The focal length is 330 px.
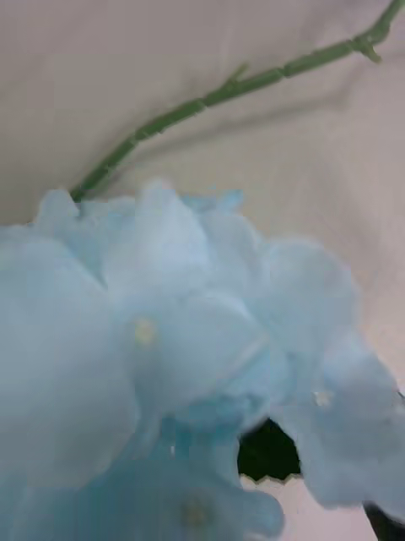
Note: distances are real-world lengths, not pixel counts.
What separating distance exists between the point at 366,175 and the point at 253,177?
2.19 inches

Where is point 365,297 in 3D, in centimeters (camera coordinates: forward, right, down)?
(16.6, 8.4, 1.3)

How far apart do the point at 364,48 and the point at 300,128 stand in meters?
0.047

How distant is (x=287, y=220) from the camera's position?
0.525ft

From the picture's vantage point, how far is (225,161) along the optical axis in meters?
0.156

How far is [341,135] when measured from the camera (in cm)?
15.7

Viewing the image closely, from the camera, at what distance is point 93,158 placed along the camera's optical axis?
0.502ft

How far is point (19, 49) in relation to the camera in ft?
0.482

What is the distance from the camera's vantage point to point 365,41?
0.503 ft

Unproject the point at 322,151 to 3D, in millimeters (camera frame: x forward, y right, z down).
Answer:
(158, 59, -57)

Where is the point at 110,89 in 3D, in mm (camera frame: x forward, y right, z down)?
(150, -40, -83)

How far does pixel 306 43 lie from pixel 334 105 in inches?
1.21

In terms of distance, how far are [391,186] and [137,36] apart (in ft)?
0.454

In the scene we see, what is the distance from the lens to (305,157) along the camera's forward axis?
158mm

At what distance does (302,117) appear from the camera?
6.13 inches

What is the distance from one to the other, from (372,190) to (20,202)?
0.551 ft

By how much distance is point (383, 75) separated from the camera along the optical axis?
0.510 ft
